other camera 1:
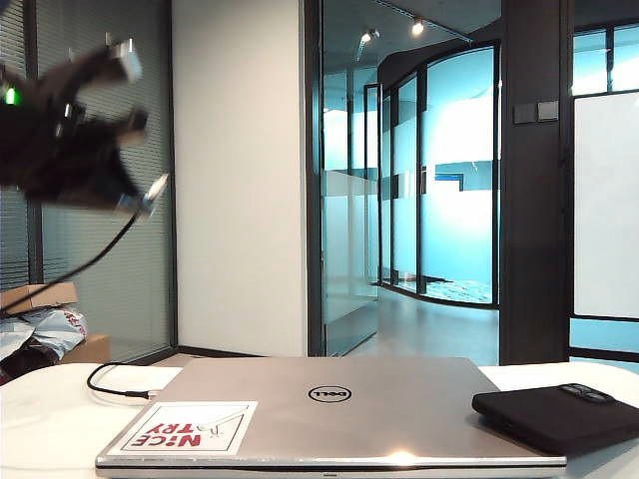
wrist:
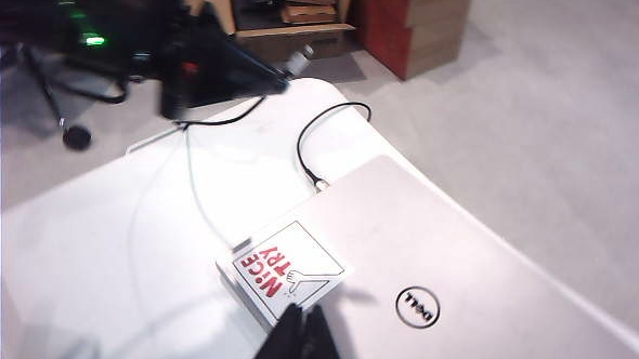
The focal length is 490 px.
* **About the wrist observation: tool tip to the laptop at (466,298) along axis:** 25 centimetres.
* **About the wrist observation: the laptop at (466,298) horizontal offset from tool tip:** Right: 11 centimetres.
